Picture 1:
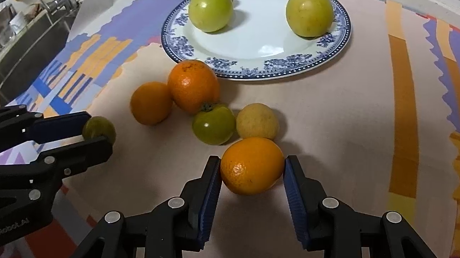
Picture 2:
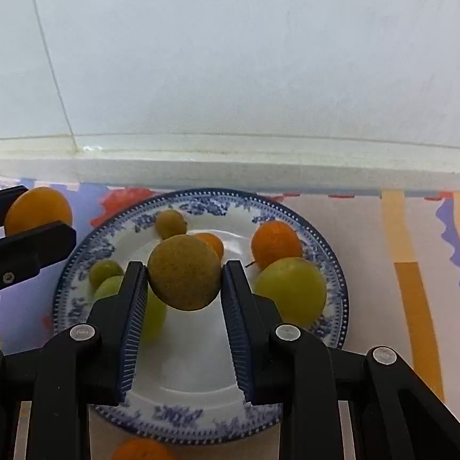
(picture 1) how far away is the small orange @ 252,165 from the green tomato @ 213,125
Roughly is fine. approx. 5cm
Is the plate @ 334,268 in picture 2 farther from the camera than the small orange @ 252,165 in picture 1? yes
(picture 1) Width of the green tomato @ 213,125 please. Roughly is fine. approx. 3cm
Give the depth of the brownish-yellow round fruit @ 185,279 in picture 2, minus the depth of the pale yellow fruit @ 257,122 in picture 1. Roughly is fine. -3cm
